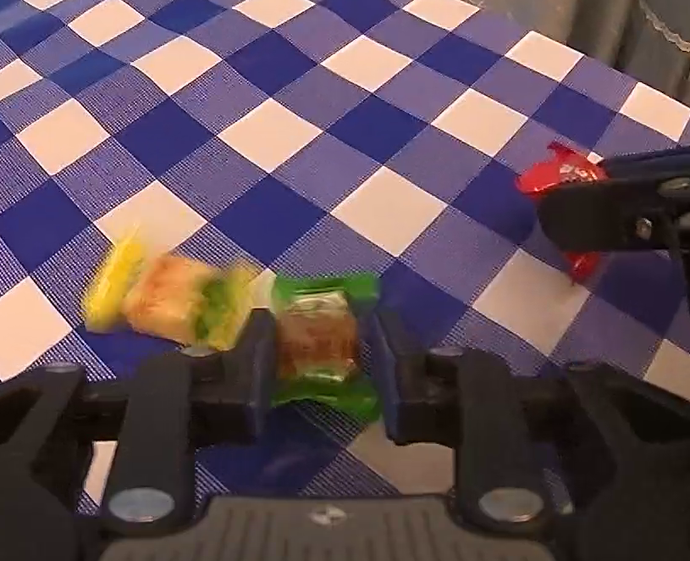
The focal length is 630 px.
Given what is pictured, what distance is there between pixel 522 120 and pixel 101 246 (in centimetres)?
15.9

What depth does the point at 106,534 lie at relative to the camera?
0.06 m

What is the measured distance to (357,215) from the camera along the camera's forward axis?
204 mm

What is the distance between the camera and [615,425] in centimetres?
7.8

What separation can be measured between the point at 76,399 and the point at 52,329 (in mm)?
102

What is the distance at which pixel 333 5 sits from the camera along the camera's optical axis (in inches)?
10.52

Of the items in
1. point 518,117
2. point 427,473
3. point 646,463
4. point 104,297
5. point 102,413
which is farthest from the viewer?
point 518,117

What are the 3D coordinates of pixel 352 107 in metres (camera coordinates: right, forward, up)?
(0.003, 0.232, 0.065)

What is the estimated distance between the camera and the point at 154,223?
0.653ft

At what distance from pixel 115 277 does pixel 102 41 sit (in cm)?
13.2

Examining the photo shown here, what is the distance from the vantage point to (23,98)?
0.23 meters

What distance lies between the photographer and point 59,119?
8.80 inches

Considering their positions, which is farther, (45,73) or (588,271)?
(45,73)

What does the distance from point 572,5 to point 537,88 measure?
934 mm

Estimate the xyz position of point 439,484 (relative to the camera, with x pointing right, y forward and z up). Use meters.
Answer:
(0.024, 0.155, -0.053)

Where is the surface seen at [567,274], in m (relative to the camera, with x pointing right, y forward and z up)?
(0.070, 0.191, 0.000)

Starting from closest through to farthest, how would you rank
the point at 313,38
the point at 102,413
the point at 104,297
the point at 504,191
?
the point at 102,413, the point at 104,297, the point at 504,191, the point at 313,38

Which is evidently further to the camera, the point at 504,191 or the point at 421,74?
the point at 421,74

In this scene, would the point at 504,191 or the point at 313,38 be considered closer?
the point at 504,191

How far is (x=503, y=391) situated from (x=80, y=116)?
0.20 m

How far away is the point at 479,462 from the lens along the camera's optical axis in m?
0.07

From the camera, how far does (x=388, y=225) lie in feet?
0.66

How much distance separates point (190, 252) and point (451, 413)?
0.389 ft
